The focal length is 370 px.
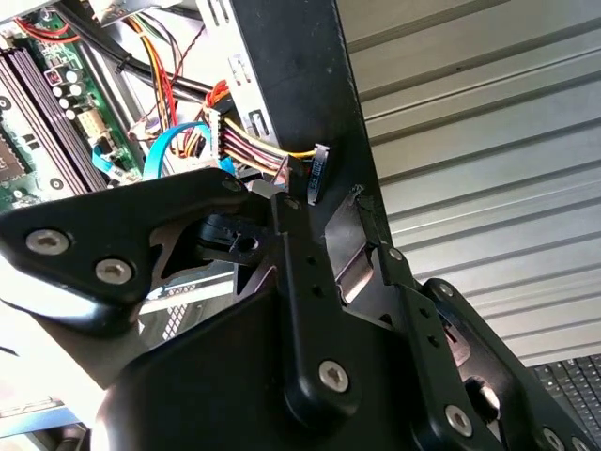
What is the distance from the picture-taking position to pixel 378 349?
0.085 metres

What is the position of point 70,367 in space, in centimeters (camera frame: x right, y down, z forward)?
(-3.9, 2.4, 6.2)

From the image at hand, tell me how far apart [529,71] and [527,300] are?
0.244 meters

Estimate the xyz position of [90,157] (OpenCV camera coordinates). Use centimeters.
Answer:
(-17.8, -5.7, 31.5)

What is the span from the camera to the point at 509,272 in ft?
1.286

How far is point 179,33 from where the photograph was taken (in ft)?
0.935

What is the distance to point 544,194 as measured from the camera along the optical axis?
13.70 inches

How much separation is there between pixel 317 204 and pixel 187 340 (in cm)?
10.6

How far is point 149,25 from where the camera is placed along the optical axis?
0.268 m

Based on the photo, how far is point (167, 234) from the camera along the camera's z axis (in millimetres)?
91

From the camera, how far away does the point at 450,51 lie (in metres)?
0.293

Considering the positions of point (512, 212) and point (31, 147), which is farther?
point (512, 212)

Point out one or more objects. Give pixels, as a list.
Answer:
- black cable connector [316, 174]

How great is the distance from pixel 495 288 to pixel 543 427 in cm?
36.3

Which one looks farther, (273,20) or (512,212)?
(512,212)

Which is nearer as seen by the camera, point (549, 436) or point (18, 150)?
point (549, 436)

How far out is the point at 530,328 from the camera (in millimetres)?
428

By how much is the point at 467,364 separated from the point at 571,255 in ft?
1.189
